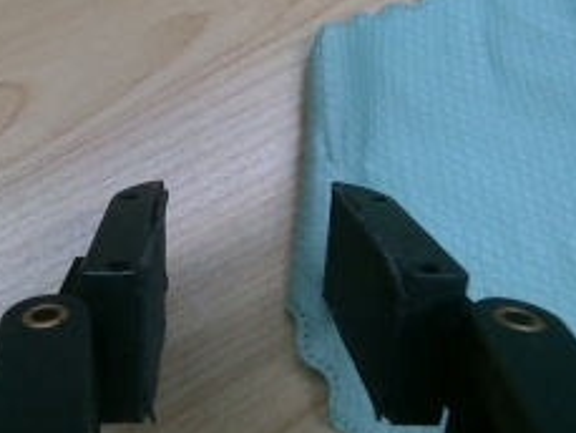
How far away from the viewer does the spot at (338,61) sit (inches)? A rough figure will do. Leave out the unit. 6
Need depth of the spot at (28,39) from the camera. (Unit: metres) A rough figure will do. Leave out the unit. 0.13
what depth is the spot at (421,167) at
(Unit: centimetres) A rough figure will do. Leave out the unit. 14
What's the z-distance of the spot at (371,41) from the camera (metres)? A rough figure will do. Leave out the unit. 0.15
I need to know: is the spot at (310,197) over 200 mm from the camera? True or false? False
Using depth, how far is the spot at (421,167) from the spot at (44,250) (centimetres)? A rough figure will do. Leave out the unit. 9
